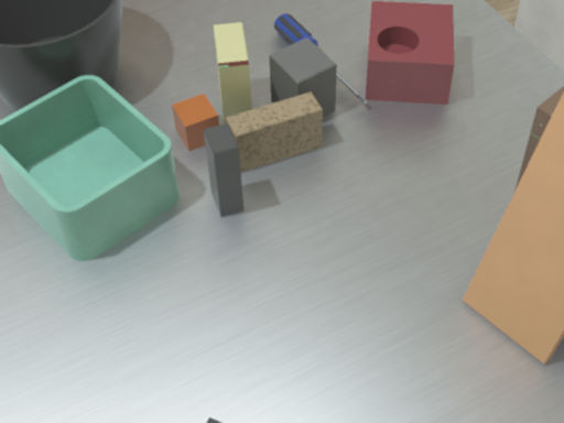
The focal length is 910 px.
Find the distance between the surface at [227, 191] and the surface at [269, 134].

approximately 5.8 centimetres

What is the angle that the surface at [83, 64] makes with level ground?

approximately 79 degrees

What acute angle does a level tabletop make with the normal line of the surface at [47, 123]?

approximately 0 degrees

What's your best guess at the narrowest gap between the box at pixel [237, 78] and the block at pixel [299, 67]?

approximately 1.8 centimetres

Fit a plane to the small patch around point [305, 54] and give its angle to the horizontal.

approximately 0 degrees

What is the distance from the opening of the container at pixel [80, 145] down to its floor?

approximately 5.0 centimetres

